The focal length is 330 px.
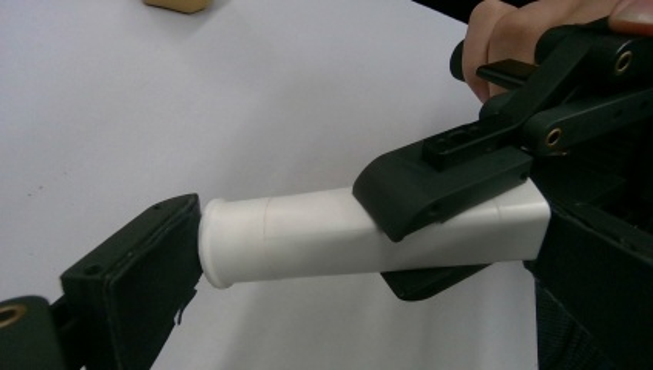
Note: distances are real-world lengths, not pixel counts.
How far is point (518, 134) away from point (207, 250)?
84 mm

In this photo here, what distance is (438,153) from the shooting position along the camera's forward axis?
8.0cm

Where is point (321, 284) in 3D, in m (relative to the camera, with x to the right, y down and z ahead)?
(-0.002, 0.062, 0.206)

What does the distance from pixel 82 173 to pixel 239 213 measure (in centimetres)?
18.0

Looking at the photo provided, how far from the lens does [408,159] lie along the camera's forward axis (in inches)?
3.36

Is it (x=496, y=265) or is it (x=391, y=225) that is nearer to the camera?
(x=391, y=225)

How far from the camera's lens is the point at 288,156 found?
0.253 metres

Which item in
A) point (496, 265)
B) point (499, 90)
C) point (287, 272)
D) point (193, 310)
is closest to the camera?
point (287, 272)

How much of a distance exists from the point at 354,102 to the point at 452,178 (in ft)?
0.786

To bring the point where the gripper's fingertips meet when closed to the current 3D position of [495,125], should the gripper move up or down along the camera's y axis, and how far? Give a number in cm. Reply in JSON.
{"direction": "up", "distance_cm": 2.2}

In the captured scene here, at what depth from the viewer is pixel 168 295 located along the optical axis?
0.072m

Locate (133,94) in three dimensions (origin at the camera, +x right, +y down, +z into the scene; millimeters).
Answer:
(-143, -67, 247)

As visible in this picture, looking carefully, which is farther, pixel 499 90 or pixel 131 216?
pixel 131 216

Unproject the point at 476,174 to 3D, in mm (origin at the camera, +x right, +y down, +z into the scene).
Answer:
(35, -2, 78)

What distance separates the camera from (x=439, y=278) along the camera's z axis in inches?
3.40

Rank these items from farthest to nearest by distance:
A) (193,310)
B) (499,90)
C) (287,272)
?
(193,310)
(499,90)
(287,272)

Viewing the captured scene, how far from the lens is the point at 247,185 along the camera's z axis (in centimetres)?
23.0

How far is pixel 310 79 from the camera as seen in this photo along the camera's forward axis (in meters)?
0.308

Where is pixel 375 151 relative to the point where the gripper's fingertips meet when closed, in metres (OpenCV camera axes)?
(0.031, -0.034, 0.166)

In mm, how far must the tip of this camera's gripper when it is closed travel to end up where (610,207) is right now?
91

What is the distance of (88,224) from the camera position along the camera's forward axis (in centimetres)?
19.0

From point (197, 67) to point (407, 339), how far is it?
0.856 ft

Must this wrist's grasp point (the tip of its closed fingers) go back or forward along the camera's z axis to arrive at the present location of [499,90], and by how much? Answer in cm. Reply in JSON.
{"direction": "forward", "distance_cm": 2.8}

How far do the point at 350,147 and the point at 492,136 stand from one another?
0.193 meters

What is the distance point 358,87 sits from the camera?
12.56 inches

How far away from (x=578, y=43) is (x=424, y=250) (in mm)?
65

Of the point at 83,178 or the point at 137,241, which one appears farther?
the point at 83,178
